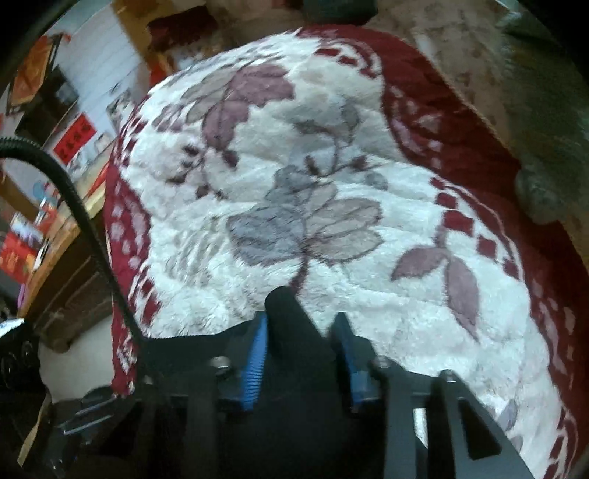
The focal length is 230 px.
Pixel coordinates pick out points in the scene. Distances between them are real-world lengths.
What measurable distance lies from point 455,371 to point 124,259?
32.9 centimetres

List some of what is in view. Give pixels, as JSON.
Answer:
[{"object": "pants", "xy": [285, 324]}]

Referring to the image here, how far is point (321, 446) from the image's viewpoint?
0.210 ft

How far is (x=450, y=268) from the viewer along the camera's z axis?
129 millimetres

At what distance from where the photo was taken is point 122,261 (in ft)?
0.711

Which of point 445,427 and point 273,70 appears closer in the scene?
point 445,427

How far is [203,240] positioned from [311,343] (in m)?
0.143

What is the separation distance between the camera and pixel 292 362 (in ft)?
0.315

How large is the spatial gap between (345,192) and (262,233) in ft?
0.273

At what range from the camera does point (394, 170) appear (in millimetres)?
200

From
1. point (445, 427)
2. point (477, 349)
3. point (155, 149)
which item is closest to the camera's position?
point (445, 427)

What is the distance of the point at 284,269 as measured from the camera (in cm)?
14.9

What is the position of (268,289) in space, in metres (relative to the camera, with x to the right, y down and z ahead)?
(-0.018, 0.018, 0.144)

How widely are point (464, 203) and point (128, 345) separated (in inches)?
12.77

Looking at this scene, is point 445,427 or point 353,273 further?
point 353,273

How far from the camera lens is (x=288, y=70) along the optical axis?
0.624ft

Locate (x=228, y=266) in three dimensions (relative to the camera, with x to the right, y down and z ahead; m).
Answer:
(-0.051, 0.004, 0.166)

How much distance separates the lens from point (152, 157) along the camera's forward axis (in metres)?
0.202
